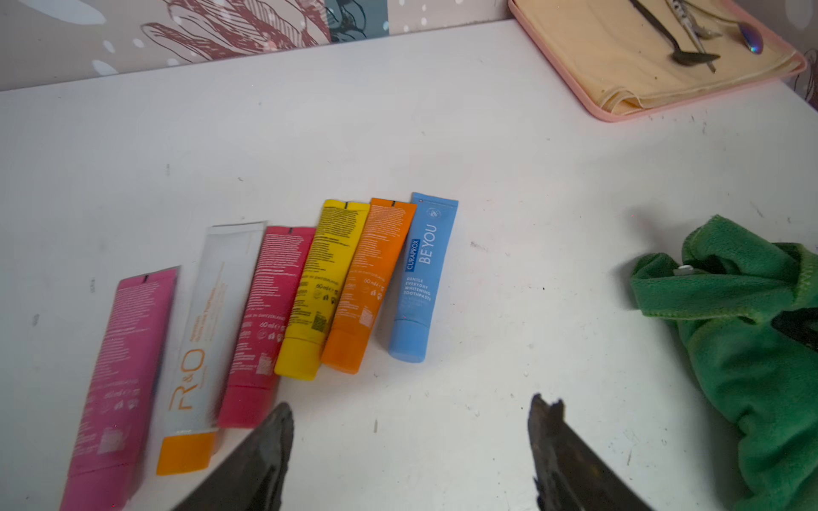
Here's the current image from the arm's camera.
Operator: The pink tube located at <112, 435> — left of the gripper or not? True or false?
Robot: true
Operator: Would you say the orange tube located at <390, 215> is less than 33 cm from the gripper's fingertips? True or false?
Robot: true
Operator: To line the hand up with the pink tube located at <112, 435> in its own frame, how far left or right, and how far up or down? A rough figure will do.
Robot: 18 cm left, then 9 cm down
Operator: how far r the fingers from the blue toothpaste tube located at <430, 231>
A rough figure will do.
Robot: 18 cm
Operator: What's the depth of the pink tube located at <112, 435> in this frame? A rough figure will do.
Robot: 18 cm
